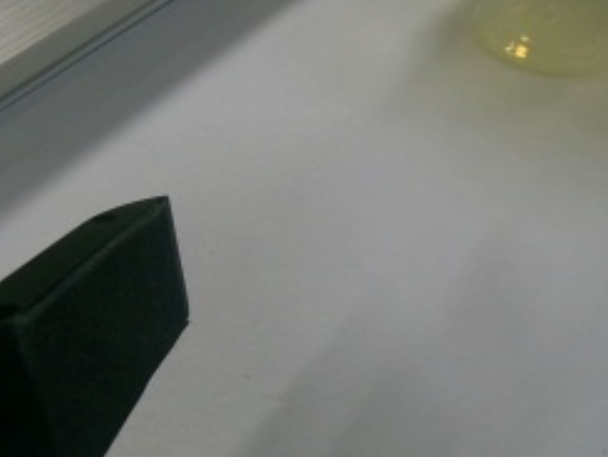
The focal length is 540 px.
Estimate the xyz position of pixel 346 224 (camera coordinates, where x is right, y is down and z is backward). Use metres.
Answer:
(0.014, -0.001, -0.167)

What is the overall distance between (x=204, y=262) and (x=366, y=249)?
0.05 meters

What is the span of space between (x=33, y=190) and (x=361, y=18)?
135 mm

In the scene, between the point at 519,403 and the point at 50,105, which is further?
the point at 50,105

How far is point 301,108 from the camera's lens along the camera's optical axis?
196mm

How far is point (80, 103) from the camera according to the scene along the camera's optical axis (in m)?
0.21

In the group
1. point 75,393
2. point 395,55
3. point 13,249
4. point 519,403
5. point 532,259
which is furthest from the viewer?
point 395,55

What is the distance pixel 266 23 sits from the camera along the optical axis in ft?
0.73

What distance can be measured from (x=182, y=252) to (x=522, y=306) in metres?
0.10

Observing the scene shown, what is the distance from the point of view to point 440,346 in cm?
14.1

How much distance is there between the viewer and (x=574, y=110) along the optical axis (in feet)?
0.60

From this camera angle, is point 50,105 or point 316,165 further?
point 50,105

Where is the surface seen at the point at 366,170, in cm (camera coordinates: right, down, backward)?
(2.1, -1.9, -17.7)

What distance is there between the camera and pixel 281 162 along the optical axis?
0.18m

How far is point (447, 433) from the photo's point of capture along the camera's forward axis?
5.08 inches

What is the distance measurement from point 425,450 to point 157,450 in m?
0.07

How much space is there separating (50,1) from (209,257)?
125mm

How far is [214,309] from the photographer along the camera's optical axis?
0.16 m

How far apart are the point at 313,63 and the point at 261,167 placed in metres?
0.05

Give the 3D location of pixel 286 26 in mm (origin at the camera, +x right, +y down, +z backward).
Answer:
(-6, -81, -222)

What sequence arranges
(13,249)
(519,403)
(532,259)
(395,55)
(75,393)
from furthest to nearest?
(395,55) → (13,249) → (532,259) → (519,403) → (75,393)

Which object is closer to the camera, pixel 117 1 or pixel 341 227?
pixel 341 227

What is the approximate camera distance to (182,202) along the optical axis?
178 millimetres
